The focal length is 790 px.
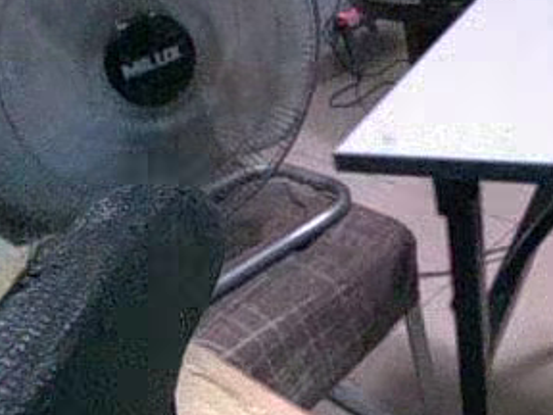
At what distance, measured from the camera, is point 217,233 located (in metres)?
0.103

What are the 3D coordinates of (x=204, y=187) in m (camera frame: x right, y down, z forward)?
(-0.083, -0.024, 0.957)

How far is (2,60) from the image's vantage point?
0.777m

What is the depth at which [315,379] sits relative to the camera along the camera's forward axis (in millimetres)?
918

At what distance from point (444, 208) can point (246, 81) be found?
1.282 ft

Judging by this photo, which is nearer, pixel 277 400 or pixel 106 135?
pixel 277 400

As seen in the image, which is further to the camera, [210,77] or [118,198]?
[210,77]

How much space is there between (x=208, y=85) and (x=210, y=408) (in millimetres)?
586

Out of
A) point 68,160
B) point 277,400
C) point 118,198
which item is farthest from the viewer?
point 68,160

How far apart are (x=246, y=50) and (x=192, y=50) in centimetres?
8.9

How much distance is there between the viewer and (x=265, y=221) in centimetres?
104.6

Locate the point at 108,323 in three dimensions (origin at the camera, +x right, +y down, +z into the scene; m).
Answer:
(-0.015, 0.010, 0.073)

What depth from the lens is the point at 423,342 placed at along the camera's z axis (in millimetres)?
1084

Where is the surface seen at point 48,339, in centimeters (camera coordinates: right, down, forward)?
(-1.8, 1.1, 6.8)

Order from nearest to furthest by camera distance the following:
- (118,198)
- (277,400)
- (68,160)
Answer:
(118,198), (277,400), (68,160)

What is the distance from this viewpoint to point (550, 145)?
0.502m

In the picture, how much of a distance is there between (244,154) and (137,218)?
2.931ft

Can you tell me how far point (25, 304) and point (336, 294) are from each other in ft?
2.789

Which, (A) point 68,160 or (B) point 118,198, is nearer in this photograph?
(B) point 118,198

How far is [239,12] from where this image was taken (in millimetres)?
896

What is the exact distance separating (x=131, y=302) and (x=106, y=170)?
2.603 ft

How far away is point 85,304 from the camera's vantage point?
0.235ft

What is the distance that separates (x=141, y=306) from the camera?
0.080 m
